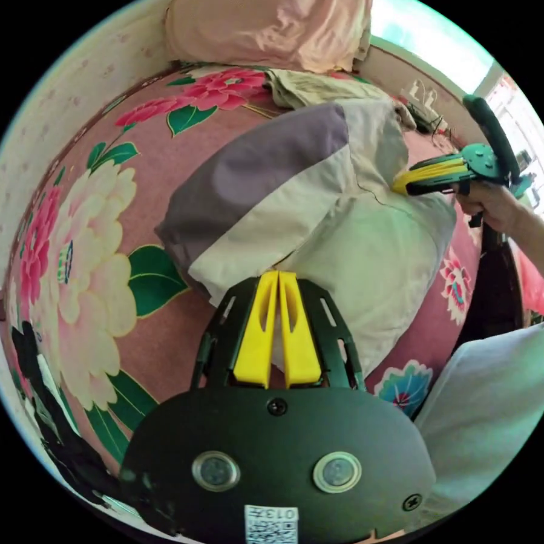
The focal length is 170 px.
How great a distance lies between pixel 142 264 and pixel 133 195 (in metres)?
0.18

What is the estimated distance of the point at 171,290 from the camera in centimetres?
23.8

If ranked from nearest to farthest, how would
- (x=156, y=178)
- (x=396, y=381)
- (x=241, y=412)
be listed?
(x=241, y=412) → (x=396, y=381) → (x=156, y=178)

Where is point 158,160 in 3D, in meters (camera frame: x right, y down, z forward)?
(-0.269, -0.264, 0.301)

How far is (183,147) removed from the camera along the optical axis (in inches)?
12.22

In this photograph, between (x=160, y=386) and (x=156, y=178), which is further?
(x=156, y=178)

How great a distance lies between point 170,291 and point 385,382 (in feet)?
1.21

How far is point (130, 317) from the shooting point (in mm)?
224

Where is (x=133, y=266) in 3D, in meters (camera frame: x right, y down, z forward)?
(-0.244, -0.010, 0.244)

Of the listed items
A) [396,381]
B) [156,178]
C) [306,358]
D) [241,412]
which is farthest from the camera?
[156,178]

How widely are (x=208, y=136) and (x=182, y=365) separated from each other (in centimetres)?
47.5

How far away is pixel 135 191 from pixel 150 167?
7.1 centimetres

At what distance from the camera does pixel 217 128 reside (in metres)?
0.33

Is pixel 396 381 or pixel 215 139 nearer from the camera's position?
pixel 396 381

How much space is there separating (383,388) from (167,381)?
0.34 meters

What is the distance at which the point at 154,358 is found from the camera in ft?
0.69

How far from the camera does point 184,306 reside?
0.23m

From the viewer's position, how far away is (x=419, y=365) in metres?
0.20

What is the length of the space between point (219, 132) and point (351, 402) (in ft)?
1.64

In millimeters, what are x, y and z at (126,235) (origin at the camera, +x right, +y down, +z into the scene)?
(-280, -70, 256)

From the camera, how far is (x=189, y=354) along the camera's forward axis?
217 millimetres

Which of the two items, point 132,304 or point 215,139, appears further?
point 215,139

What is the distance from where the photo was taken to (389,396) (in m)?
0.19
